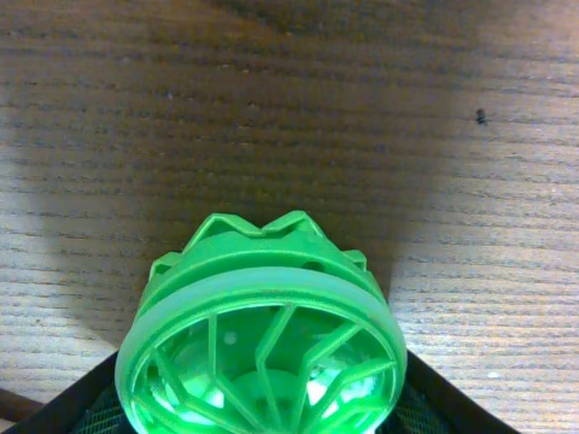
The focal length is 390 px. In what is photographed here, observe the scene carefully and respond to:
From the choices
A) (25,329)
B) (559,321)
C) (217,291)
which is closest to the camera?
(217,291)

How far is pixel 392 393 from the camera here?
7.4 cm

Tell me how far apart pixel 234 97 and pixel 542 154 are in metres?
0.06

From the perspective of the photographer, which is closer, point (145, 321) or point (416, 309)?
point (145, 321)

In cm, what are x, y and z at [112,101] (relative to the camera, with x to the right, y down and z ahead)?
(-3.0, -2.0, 6.4)

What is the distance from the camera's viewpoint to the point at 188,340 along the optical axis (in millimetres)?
67

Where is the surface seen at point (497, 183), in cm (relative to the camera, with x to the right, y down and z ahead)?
(4.2, -0.7, 8.3)

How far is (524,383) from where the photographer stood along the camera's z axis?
118 millimetres

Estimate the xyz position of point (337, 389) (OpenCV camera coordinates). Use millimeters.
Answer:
(8, 31, 72)

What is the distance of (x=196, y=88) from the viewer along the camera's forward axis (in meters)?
0.07

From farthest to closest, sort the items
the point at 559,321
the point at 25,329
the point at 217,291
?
the point at 559,321
the point at 25,329
the point at 217,291

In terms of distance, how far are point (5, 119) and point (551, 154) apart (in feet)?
0.34

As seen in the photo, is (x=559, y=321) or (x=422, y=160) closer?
(x=422, y=160)

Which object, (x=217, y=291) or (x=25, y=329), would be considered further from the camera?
(x=25, y=329)

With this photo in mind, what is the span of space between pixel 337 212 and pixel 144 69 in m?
0.04

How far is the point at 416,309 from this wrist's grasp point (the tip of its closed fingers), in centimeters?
4.1

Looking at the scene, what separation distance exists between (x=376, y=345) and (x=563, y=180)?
0.172 ft

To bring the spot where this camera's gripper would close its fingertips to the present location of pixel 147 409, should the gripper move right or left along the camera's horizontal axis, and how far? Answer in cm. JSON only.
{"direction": "left", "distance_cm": 1.7}

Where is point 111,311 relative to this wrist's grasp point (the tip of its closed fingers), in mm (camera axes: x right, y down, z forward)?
(-31, -12, -9)

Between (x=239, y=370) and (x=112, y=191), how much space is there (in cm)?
4.1

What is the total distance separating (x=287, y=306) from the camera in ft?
0.21

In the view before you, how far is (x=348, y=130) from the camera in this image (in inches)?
2.86

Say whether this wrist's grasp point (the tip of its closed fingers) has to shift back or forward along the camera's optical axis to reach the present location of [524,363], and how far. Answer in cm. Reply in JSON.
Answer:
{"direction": "forward", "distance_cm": 1.8}

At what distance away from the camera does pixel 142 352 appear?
63mm

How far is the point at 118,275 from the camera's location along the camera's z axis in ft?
0.27

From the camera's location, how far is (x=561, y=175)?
0.275ft
